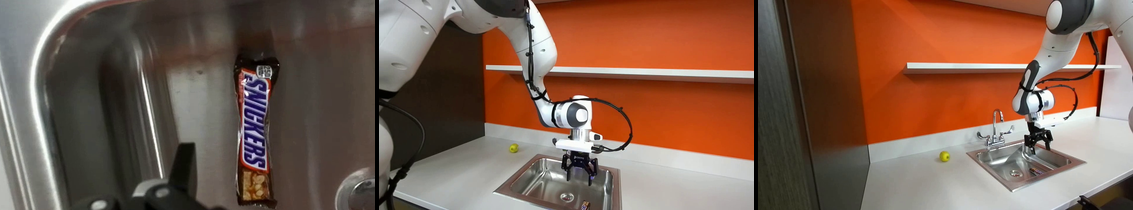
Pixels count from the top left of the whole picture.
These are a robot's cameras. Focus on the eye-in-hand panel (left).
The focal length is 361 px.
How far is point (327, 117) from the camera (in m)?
0.310
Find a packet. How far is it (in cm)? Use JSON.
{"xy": [255, 123], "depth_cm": 29.9}
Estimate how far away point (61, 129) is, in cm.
21.8
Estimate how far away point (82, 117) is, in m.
0.239
